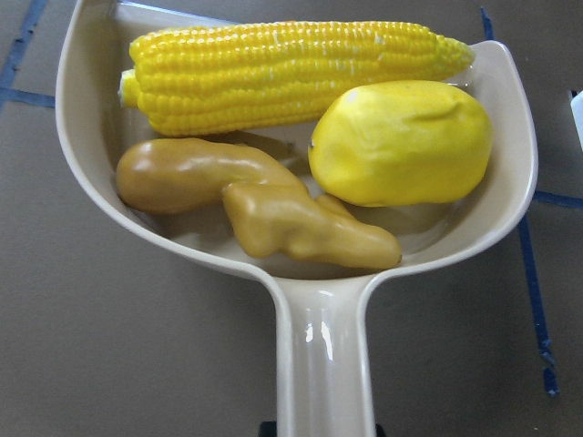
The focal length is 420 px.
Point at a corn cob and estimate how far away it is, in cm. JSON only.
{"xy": [201, 81], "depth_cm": 19.1}
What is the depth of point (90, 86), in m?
0.197
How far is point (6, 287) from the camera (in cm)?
23.2
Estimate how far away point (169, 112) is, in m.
0.192
